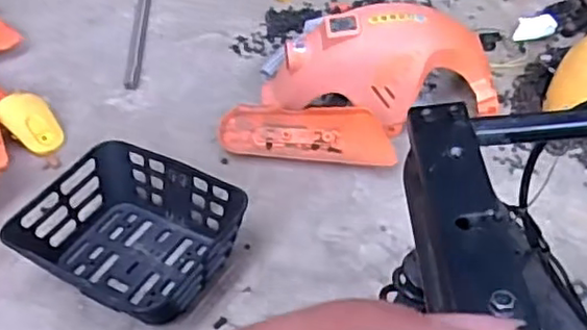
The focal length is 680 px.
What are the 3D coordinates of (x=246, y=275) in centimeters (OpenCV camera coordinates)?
(-7.5, 17.7, 108.1)

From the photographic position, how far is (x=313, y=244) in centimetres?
110.0

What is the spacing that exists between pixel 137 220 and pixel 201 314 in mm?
220

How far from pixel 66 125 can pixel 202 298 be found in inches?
20.88

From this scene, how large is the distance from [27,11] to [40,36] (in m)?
0.125

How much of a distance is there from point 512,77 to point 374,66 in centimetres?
33.6

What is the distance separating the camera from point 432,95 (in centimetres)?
127.6

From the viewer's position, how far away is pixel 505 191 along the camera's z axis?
119.5 centimetres

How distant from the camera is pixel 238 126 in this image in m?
1.300

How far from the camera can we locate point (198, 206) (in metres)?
1.147

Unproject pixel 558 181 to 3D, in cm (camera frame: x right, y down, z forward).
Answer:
(46.9, 2.9, 118.6)

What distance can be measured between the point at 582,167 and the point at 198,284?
690 mm

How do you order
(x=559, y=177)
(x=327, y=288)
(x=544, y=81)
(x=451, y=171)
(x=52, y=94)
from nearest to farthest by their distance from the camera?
(x=451, y=171)
(x=327, y=288)
(x=559, y=177)
(x=544, y=81)
(x=52, y=94)

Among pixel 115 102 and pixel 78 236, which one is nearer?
pixel 78 236

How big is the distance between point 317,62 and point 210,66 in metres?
0.360

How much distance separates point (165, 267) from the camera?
109.3 cm

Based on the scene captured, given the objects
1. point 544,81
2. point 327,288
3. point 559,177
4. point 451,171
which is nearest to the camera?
point 451,171

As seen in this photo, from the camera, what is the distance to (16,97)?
1378 millimetres

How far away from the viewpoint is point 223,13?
1.636 m

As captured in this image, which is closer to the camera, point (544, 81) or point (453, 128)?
point (453, 128)

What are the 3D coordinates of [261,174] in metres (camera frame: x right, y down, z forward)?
(-0.058, 0.018, 1.242)

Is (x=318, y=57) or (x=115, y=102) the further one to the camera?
(x=115, y=102)

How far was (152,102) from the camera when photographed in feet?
4.690
